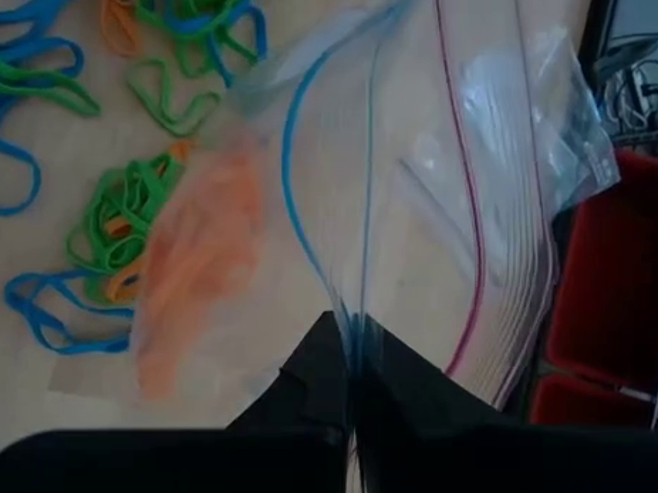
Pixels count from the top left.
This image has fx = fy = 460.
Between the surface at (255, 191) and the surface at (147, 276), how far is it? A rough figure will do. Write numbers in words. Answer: three inches
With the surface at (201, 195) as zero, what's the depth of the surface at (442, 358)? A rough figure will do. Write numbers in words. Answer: five inches
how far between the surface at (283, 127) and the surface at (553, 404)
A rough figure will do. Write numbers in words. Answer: forty-five inches
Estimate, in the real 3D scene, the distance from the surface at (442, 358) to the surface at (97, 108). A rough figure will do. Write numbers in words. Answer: thirteen inches
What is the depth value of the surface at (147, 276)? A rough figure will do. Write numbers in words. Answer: ten inches
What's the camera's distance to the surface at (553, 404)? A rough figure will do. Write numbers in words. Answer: forty-six inches
